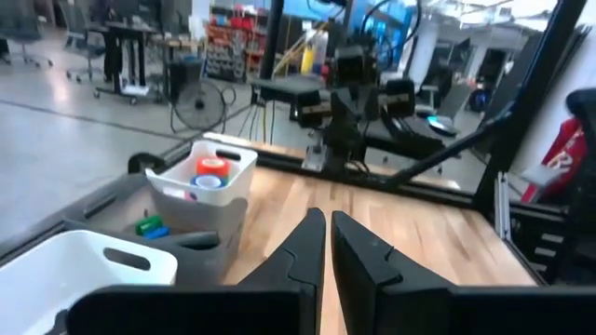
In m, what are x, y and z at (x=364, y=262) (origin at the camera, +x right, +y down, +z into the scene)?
(0.014, 0.021, 0.068)

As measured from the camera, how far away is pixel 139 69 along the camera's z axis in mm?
3905

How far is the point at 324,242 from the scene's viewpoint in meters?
0.084

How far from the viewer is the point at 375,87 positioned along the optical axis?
497 millimetres

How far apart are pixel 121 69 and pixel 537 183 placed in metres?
4.404

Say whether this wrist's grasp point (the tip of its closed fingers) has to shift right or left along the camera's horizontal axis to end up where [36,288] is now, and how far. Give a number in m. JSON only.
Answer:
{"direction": "left", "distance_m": 0.283}

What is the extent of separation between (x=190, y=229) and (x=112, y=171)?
2356 mm

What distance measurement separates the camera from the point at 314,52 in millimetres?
1455

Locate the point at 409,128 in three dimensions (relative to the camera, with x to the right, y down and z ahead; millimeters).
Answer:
(355, -135, 984)

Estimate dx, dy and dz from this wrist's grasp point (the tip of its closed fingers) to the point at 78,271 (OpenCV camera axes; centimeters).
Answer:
(-26.7, 9.8, 23.6)

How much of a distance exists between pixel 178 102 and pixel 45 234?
3.376 metres

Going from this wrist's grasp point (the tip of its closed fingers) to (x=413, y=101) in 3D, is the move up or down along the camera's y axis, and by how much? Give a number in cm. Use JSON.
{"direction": "up", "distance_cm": 13.0}

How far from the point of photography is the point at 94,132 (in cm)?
309.4

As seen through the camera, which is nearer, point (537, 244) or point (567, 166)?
point (537, 244)

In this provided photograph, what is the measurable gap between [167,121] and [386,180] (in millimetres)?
3405

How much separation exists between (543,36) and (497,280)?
479 mm

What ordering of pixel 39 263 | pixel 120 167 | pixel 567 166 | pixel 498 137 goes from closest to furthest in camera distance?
pixel 39 263
pixel 498 137
pixel 567 166
pixel 120 167

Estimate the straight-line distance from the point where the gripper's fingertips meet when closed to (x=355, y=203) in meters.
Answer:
0.586

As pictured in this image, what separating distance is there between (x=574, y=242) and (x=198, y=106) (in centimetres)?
348.2

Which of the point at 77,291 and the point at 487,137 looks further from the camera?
the point at 487,137

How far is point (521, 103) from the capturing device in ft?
2.064

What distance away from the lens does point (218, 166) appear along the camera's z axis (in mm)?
604

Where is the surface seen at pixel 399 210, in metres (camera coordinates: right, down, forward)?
(0.224, 0.092, 0.681)

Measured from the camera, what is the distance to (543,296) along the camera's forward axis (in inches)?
1.37

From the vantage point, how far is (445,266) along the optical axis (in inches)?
20.39

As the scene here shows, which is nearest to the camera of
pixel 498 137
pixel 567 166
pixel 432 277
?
pixel 432 277

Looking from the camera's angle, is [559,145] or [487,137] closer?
[487,137]
